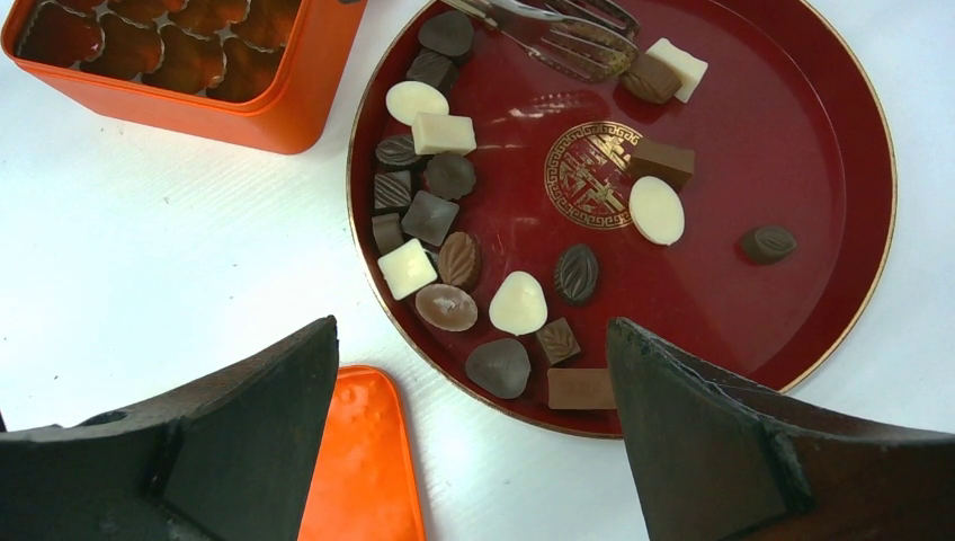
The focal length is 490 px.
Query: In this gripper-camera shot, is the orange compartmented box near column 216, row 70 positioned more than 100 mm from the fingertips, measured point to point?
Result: Yes.
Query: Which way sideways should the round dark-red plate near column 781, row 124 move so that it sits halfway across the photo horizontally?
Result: Left.
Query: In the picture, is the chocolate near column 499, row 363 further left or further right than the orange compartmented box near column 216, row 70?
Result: Right.
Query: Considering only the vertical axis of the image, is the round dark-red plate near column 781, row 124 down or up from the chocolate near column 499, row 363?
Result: Up.
